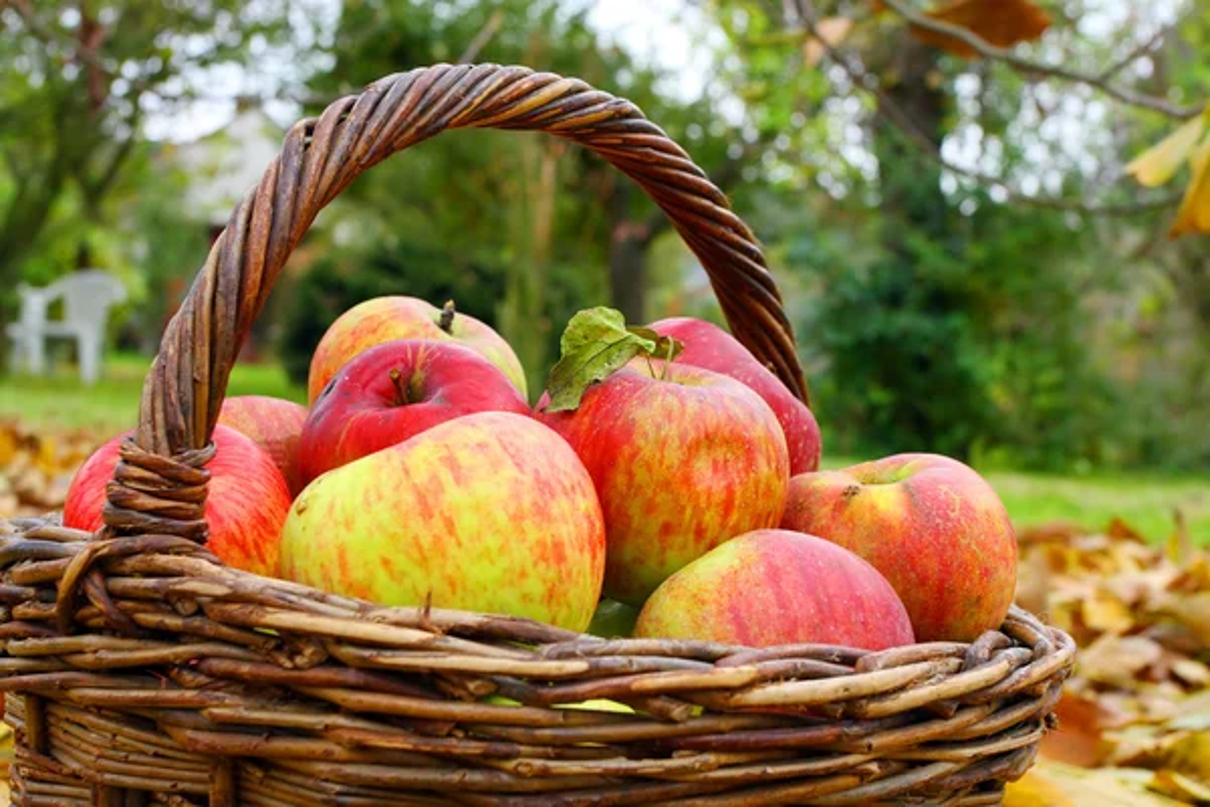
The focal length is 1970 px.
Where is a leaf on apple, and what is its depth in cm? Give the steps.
Location: (599, 354)
Edge pixels: (547, 382), (650, 329)
Span in the image = √((650 − 547)² + (382 − 329)²) = 116 px
True span ≈ 3.4 cm
Distance = focal length × true span / span in the image = 1970 × 3.4 / 116 = 57.7 cm
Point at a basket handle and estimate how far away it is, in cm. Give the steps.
Location: (323, 174)
Edge pixels: (148, 374), (674, 144)
Span in the image = √((674 − 148)² + (374 − 144)²) = 574 px
True span ≈ 15.0 cm
Distance = focal length × true span / span in the image = 1970 × 15.0 / 574 = 51.5 cm
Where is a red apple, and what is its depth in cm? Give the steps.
Location: (456, 525)
Edge pixels: (283, 529), (601, 525)
Span in the image = √((601 − 283)² + (529 − 525)²) = 318 px
True span ≈ 8.3 cm
Distance = focal length × true span / span in the image = 1970 × 8.3 / 318 = 51.4 cm
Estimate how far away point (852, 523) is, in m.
0.574
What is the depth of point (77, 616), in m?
0.490
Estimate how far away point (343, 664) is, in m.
0.466
